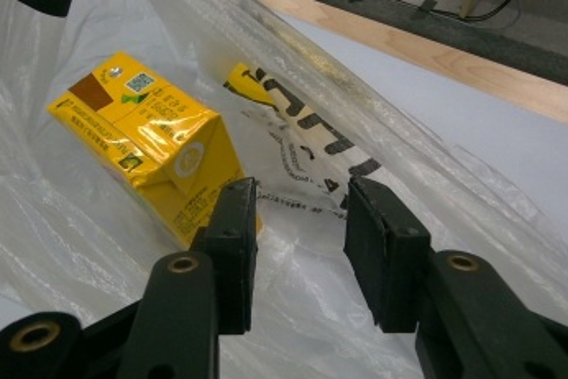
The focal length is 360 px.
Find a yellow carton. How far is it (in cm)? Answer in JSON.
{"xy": [155, 135], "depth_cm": 12.6}
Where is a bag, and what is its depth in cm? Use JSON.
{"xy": [71, 242], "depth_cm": 22.8}
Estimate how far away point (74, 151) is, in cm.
24.8
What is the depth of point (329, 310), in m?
0.19
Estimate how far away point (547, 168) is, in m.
0.22
